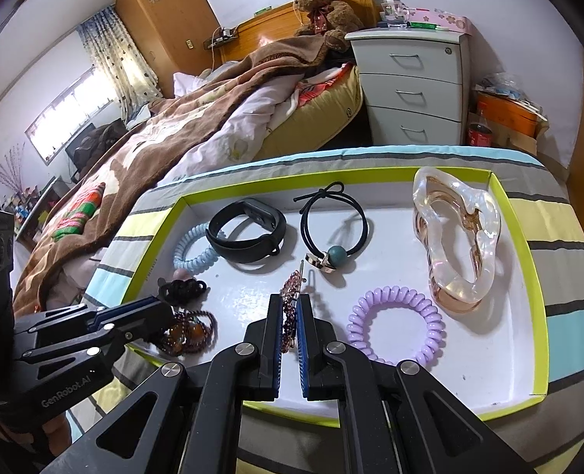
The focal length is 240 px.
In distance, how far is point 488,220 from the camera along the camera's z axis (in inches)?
3.70

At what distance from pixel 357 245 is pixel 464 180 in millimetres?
94

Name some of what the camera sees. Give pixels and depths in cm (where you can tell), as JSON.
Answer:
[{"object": "dark beaded bracelet", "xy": [188, 331]}, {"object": "black hair tie", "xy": [335, 226]}, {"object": "black wristband", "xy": [246, 230], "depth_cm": 20.1}, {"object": "pink rhinestone hair clip", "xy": [291, 292], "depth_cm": 13.3}, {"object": "purple coil hair tie", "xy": [397, 323]}]

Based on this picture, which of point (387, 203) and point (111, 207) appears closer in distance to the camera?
point (387, 203)

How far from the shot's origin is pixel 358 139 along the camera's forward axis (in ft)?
3.339

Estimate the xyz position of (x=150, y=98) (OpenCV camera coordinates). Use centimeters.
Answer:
(-149.6, -150.1, 189.6)

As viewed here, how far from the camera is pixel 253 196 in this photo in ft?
0.653

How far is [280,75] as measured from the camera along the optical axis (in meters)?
0.672

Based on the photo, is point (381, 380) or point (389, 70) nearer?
point (381, 380)

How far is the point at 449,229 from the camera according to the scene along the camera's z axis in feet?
0.460

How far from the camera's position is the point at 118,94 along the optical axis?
1.629 m

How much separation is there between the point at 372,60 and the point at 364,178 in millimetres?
770

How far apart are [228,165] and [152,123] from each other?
4.186ft

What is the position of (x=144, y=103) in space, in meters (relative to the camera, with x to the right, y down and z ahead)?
(-1.517, -1.411, 1.833)

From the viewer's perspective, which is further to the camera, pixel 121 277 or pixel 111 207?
pixel 111 207

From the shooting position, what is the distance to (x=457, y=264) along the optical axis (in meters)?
0.125

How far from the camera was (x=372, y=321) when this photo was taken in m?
0.122

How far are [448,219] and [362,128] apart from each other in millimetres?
955
